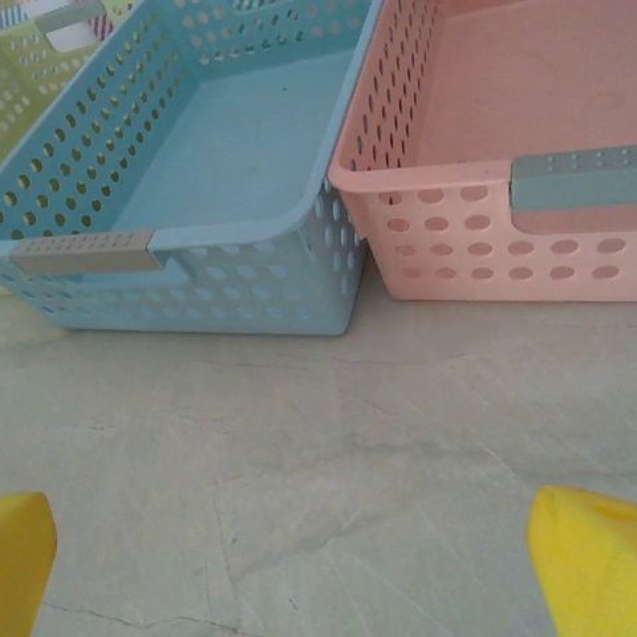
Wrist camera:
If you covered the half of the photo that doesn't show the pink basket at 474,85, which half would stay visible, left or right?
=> right
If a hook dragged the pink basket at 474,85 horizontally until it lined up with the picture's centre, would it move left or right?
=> left
